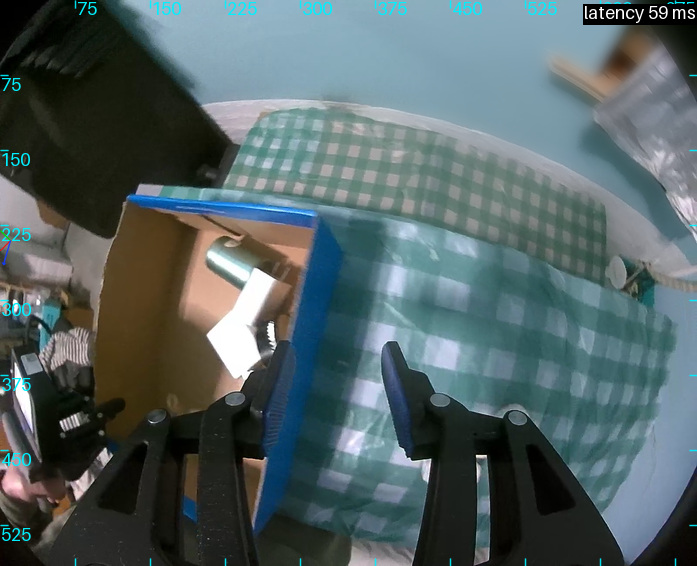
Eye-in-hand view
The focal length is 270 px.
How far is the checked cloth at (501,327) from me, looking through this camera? About 0.238 metres.
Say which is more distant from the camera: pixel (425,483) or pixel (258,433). Pixel (425,483).
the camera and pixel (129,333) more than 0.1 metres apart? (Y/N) Y.
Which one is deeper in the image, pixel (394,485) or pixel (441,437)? Pixel (394,485).
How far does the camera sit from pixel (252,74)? About 0.559 metres.
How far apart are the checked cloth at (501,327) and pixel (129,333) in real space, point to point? About 0.418 metres.
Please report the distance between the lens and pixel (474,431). About 0.065 metres.
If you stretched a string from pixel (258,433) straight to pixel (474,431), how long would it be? About 0.065 metres.
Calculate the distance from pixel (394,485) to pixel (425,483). About 0.035 metres.
